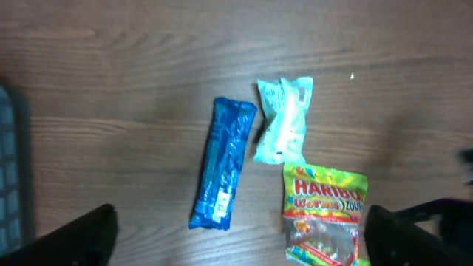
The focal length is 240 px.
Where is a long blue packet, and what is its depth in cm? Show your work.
Position in the image: (233, 113)
Edge pixels: (210, 228), (236, 101)
Apparent size = sqrt((236 - 210)^2 + (228 - 101)^2) = 130 px
True size: about 19.0 cm
Depth = focal length * true size / apparent size = 240 * 19.0 / 130 = 35.1 cm
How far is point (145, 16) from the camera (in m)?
0.328
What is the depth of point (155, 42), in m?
0.334
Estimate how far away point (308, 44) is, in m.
0.359
